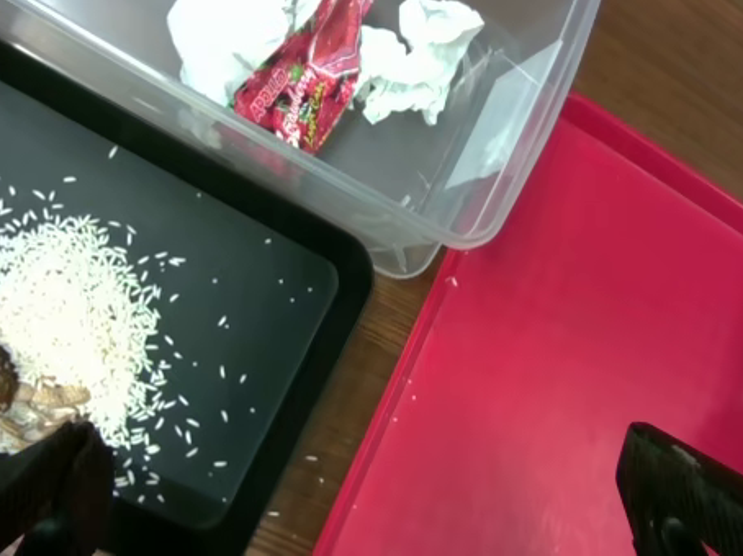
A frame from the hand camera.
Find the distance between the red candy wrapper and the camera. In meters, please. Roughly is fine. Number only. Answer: 0.30
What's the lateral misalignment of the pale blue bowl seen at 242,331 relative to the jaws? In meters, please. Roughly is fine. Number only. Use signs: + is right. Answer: Not in view.
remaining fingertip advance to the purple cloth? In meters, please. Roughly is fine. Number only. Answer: Not in the image.
